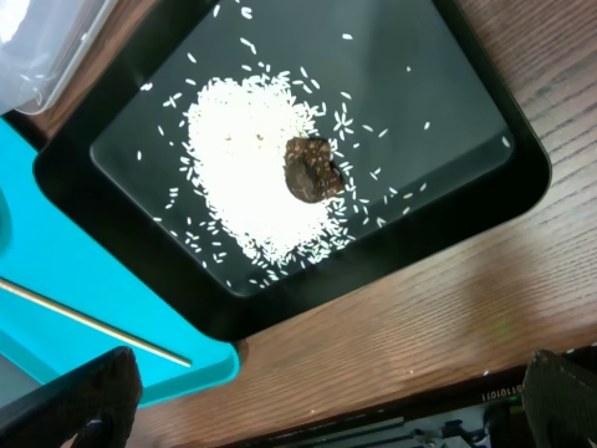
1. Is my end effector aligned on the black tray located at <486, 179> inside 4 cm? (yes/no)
no
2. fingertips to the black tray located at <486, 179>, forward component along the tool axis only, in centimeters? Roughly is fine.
Roughly 16 cm.
